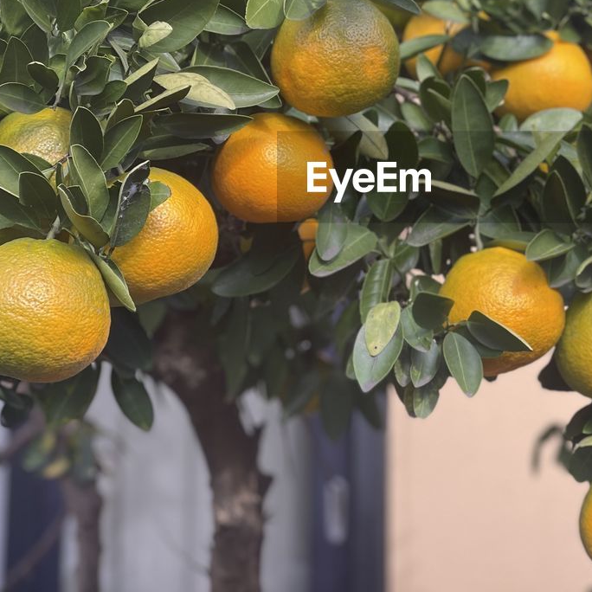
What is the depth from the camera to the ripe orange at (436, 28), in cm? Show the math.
Edges: (415, 16), (415, 73)
Physical span parallel to the image plane ≈ 4.5 cm
Apparent span = 73 − 16 = 57 px
Focal length ≈ 1030 px
Distance = focal length × physical span ÷ apparent span = 1030 × 4.5 ÷ 57 = 81.3 cm
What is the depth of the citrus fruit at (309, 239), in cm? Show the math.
Edges: (311, 218), (306, 260)
Physical span parallel to the image plane ≈ 3.1 cm
Apparent span = √((311 − 306)² + (260 − 218)²) = 42 px
Distance = focal length × physical span ÷ apparent span = 1030 × 3.1 ÷ 42 = 76.0 cm
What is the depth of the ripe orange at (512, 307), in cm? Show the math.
Edges: (468, 253), (537, 360)
Physical span parallel to the image plane ≈ 8.1 cm
Apparent span = √((537 − 468)² + (360 − 253)²) = 127 px
Distance = focal length × physical span ÷ apparent span = 1030 × 8.1 ÷ 127 = 65.7 cm
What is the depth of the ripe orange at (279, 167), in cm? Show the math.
Edges: (214, 164), (330, 164)
Physical span parallel to the image plane ≈ 7.2 cm
Apparent span = 330 − 214 = 116 px
Distance = focal length × physical span ÷ apparent span = 1030 × 7.2 ÷ 116 = 63.9 cm
